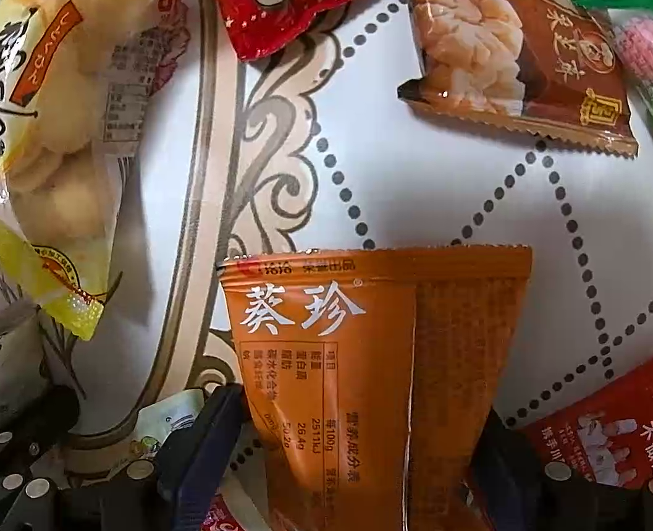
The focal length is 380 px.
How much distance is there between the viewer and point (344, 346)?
81 mm

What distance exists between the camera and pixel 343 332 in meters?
0.081

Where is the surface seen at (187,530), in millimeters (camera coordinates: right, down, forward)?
(-31, 56, 64)

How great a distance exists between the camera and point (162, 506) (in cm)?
6.3

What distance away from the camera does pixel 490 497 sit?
0.071m

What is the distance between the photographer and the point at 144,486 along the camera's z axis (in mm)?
65

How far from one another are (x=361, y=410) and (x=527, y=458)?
0.041 meters

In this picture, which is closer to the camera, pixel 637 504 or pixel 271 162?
pixel 637 504

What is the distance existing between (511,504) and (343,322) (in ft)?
0.180

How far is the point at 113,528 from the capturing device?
0.051m

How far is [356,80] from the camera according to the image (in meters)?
0.110

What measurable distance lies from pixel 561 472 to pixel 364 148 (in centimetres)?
10.1

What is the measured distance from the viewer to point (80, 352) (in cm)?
14.3

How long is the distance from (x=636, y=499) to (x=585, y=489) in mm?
16

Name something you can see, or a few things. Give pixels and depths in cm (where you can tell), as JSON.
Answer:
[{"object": "brown pastry packet", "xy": [509, 16]}, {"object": "yellow biscuit bag", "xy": [40, 109]}, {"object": "orange snack packet", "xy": [349, 369], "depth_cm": 8.1}]

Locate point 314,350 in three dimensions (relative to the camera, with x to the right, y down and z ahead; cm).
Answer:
(-0.3, 1.8, 8.2)
